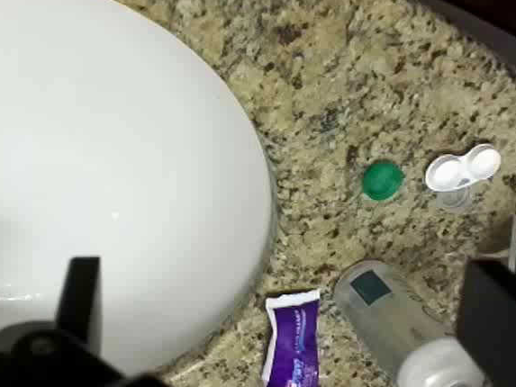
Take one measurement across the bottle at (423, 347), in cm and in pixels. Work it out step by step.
True size: about 5.2 cm
Endpoints: (388, 375), (445, 331)
Apparent size = sqrt((445 - 388)^2 + (375 - 331)^2) = 72 px
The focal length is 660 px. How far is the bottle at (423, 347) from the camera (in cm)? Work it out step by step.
Distance = focal length * true size / apparent size = 660 * 5.2 / 72 = 47.7 cm
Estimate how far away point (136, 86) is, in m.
0.443
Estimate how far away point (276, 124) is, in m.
0.474
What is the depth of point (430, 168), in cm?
52.1
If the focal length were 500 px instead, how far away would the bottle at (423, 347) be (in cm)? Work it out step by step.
Distance = focal length * true size / apparent size = 500 * 5.2 / 72 = 36.1 cm
